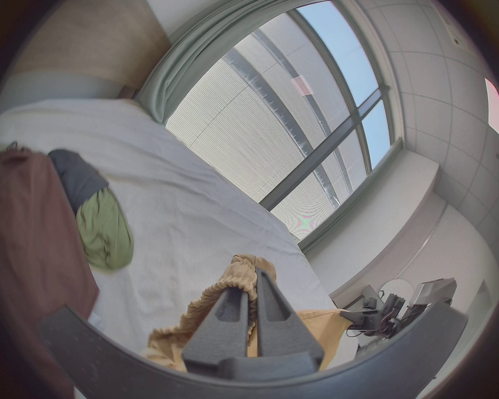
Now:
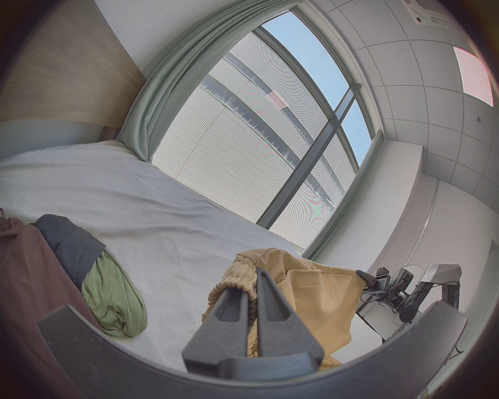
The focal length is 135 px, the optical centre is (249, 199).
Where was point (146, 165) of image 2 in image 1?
[160, 127]
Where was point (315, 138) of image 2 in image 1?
[333, 131]
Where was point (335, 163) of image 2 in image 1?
[349, 161]
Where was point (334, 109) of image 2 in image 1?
[357, 105]
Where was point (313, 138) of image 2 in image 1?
[331, 130]
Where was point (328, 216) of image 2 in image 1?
[331, 211]
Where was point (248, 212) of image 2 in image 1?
[252, 190]
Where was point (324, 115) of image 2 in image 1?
[347, 109]
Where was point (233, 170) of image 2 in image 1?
[244, 146]
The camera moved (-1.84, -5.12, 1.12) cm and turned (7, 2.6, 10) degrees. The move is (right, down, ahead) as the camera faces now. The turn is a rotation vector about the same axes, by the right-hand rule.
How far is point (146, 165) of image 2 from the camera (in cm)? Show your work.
Match in image 1: (160, 127)
Lens distortion: too large to triangulate
Depth by eye: about 74.2 cm
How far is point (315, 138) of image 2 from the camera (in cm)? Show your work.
Match in image 1: (333, 131)
Lens distortion: too large to triangulate
Depth by eye: about 149.4 cm
